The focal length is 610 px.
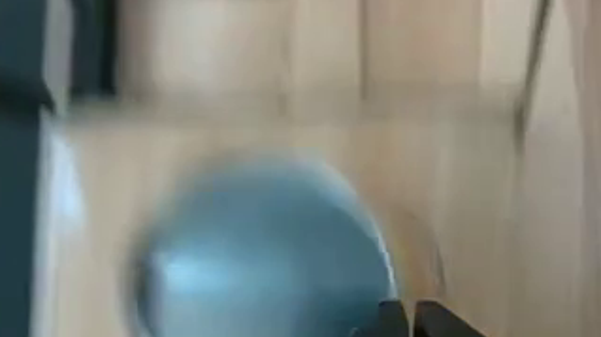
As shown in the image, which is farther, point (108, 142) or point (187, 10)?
point (187, 10)

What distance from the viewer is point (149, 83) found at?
32.3 centimetres

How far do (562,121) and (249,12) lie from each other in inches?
6.22

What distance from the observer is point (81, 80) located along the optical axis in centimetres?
31.1

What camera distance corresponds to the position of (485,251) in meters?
0.217

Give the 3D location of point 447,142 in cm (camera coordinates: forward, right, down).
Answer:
(22.7, 5.5, -1.0)

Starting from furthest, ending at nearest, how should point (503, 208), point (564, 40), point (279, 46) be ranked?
point (279, 46)
point (564, 40)
point (503, 208)

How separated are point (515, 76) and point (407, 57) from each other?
49 millimetres

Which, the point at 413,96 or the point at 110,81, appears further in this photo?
the point at 110,81

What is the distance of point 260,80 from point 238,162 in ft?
0.216

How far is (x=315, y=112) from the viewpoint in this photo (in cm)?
24.5

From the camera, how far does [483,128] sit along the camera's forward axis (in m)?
0.223

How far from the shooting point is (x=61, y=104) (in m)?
0.308

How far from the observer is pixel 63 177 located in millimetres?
278

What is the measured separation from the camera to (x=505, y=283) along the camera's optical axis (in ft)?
0.700

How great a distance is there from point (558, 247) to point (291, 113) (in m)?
0.126

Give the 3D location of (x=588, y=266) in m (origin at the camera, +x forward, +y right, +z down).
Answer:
(0.244, 0.121, 0.041)

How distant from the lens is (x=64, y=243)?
0.273 meters

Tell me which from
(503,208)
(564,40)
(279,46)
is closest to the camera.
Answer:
(503,208)

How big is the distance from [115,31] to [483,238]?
219 mm

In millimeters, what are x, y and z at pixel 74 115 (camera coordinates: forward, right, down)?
(281, -99, -23)

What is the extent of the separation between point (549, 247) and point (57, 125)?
0.222 m

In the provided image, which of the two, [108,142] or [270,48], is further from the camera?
[270,48]
